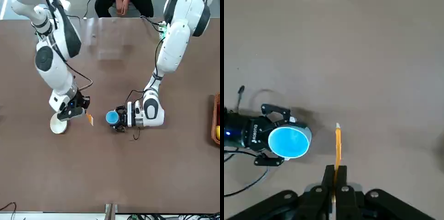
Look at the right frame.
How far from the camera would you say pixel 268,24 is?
480 millimeters.
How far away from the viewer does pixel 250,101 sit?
508 millimeters.
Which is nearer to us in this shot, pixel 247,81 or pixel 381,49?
Pixel 381,49.
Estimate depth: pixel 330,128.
446 millimeters.
